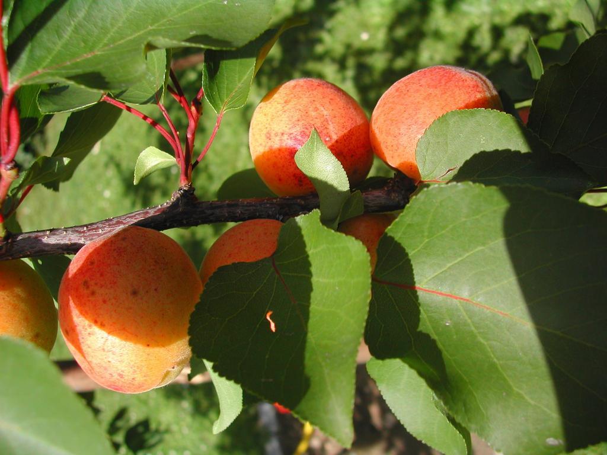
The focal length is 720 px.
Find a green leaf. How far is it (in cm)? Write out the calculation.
Position in the image: (300, 320)
Endpoints: (291, 409), (293, 220)
Size in pixels = √((293 − 291)² + (409 − 220)²) = 189 px
Actual size ≈ 5.1 cm
Depth = focal length × actual size / size in pixels = 720 × 5.1 / 189 = 19.4 cm
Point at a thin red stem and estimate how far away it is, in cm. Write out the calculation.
Position in the image: (178, 145)
Endpoints: (159, 101), (187, 182)
Size in pixels = √((187 − 159)² + (182 − 101)²) = 86 px
Actual size ≈ 2.9 cm
Depth = focal length × actual size / size in pixels = 720 × 2.9 / 86 = 24.3 cm
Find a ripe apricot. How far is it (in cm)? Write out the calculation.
Position in the image: (129, 308)
Endpoints: (124, 391), (134, 226)
Size in pixels = √((134 − 124)² + (391 − 226)²) = 165 px
Actual size ≈ 5.1 cm
Depth = focal length × actual size / size in pixels = 720 × 5.1 / 165 = 22.3 cm
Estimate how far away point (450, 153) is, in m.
0.22
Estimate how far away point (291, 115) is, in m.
0.25
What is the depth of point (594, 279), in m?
0.19
